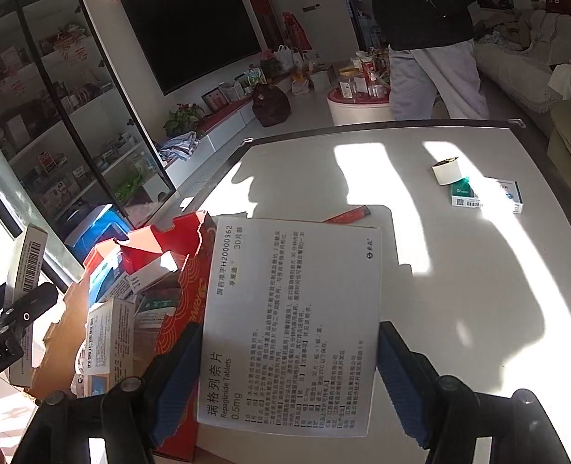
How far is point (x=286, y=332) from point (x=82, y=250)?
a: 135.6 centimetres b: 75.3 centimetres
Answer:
a
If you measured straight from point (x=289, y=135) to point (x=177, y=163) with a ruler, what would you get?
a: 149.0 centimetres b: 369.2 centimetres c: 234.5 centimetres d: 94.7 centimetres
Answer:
a
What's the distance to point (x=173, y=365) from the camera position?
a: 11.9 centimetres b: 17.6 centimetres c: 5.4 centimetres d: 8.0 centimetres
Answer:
d
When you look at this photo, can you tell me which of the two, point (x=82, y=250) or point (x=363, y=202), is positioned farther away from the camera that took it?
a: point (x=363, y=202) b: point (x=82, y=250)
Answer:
b
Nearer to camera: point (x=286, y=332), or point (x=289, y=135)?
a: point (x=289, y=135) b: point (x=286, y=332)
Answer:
b
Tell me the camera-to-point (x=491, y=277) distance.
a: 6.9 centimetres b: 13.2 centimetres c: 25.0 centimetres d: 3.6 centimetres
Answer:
c
